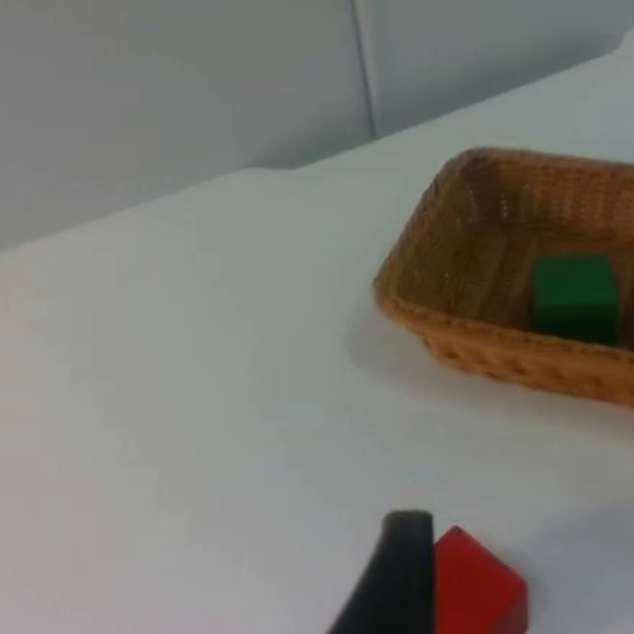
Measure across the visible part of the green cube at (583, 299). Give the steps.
Real size ≈ 5.0 cm
Opposite edges: (533, 299), (617, 299)
Size in pixels = 617 − 533 = 84 px
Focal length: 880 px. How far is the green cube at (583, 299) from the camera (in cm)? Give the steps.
Distance from the camera = focal length × real size ÷ size in pixels = 880 × 5.0 ÷ 84 = 52.4 cm
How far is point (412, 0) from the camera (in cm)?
77.2
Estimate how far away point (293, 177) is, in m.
0.779
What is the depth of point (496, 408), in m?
0.569
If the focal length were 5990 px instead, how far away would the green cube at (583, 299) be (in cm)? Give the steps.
Distance from the camera = focal length × real size ÷ size in pixels = 5990 × 5.0 ÷ 84 = 356.5 cm
